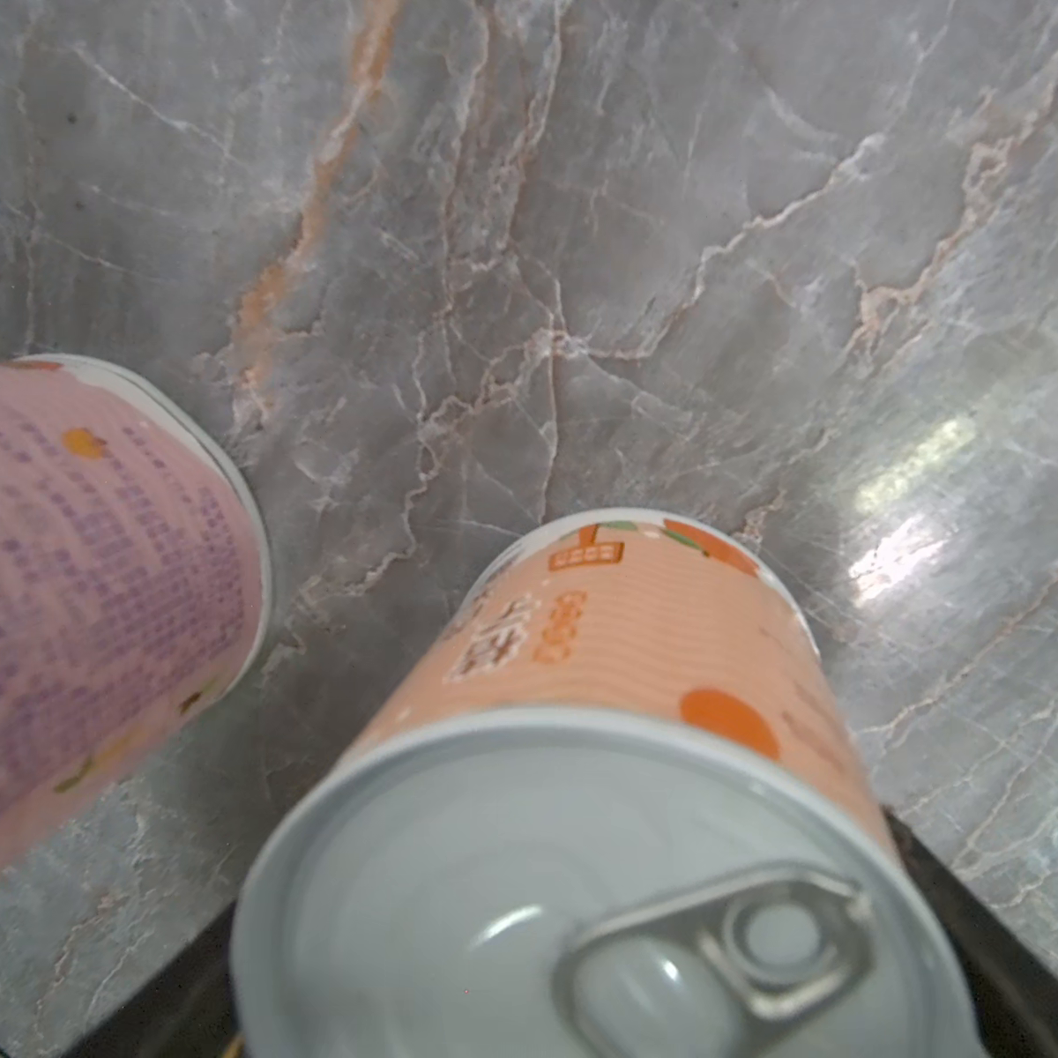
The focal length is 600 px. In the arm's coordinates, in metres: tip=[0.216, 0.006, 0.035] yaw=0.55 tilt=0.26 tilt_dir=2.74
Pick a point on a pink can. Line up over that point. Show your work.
Pink can: at (3, 556)
Going straight down, the gripper lands at: (620, 731)
Offset right in the image ≈ -0.081 m
Offset up in the image ≈ 0.045 m
Image right, in the arm's axes = (cos(yaw), sin(yaw)) = (cos(0.55), sin(0.55)) = (0.853, 0.523)
Image up, in the arm's axes = (-sin(yaw), cos(yaw)) = (-0.523, 0.853)
Move = offset right * image right + offset up * image up = -0.081 * (0.853, 0.523) + 0.045 * (-0.523, 0.853) = (-0.093, -0.004) m
Target = tip + move = (0.216, 0.006) + (-0.093, -0.004) = (0.123, 0.002) m
Length of the move = sqrt((-0.093)^2 + (-0.004)^2) = 0.093 m
Already lined up (within 0.02 m)? 0.093 >= 0.02, so no
